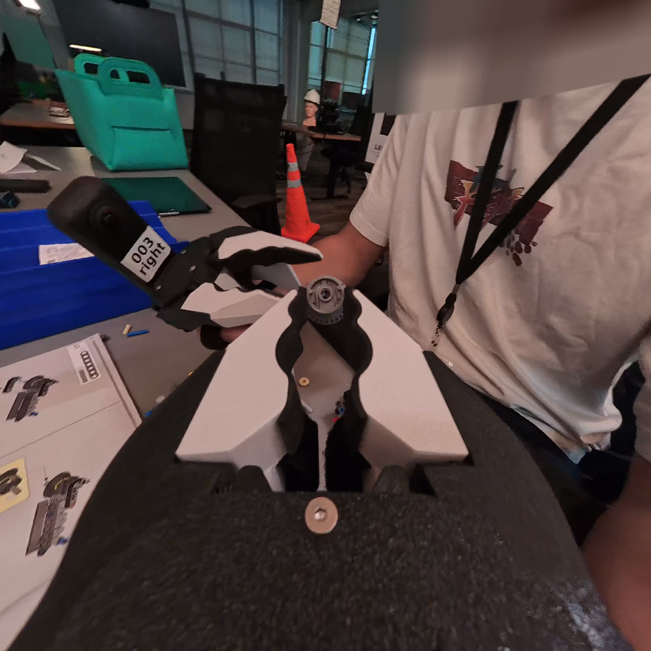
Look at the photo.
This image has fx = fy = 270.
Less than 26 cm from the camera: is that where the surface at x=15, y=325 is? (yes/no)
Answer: no
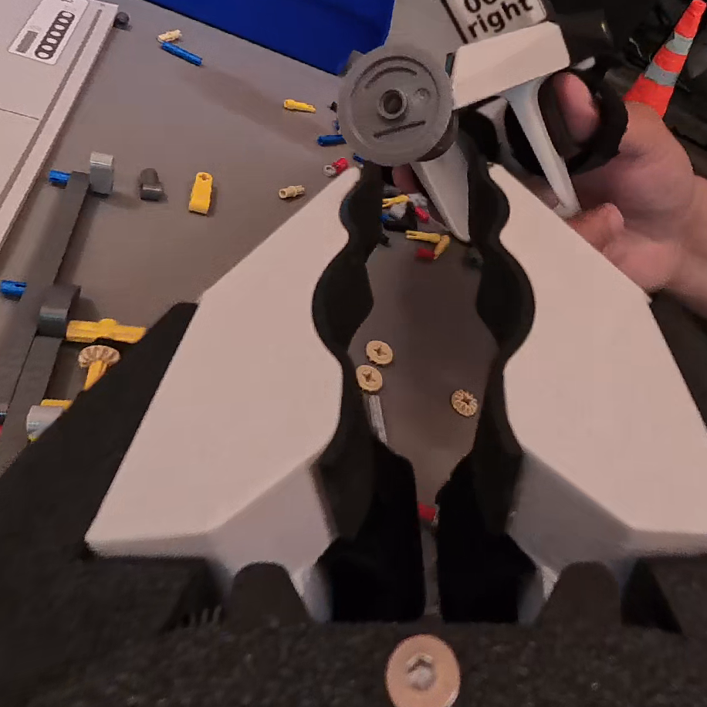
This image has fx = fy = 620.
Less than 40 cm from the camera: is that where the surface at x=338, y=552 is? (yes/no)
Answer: yes
